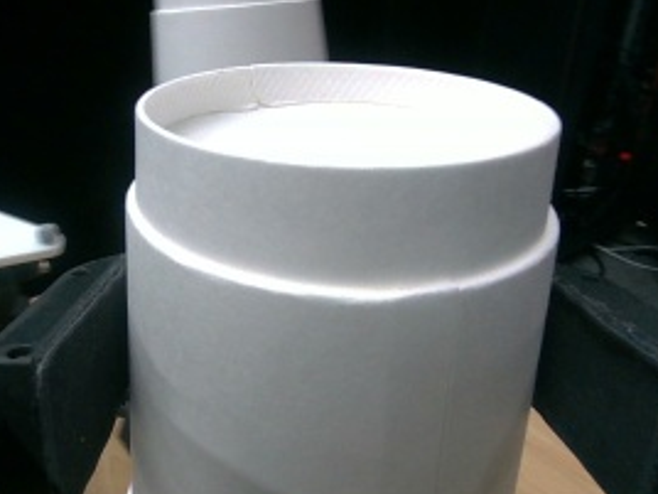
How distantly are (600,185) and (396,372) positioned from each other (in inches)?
84.72

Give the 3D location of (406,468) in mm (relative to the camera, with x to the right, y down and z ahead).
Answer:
(10, 28, 69)

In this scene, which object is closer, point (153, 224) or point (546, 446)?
point (153, 224)

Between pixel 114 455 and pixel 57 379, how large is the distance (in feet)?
1.252

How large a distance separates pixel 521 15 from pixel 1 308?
153.0cm

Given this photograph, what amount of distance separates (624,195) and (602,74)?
0.439 metres

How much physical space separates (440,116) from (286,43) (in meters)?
0.127

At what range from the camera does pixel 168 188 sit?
0.064 m

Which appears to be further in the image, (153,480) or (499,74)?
(499,74)

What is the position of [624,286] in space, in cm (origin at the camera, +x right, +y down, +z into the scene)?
(96.4, 13.1, 185.8)

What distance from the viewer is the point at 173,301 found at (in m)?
0.065

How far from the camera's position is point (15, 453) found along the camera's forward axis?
62 millimetres

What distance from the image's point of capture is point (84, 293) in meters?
0.076

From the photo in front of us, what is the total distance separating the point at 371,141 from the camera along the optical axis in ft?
0.263

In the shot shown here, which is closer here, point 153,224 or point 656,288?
point 153,224

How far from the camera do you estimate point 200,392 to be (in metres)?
0.066

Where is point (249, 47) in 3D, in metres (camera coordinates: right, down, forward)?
(-0.030, -0.073, 0.197)

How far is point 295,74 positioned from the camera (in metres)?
0.098

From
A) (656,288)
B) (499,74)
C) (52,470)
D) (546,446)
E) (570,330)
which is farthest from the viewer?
(656,288)

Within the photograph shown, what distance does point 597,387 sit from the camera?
82 mm

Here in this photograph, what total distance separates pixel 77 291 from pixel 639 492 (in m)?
0.084

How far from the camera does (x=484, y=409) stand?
0.073 meters

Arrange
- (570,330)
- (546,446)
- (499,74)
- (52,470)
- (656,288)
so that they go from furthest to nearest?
(656,288)
(499,74)
(546,446)
(570,330)
(52,470)
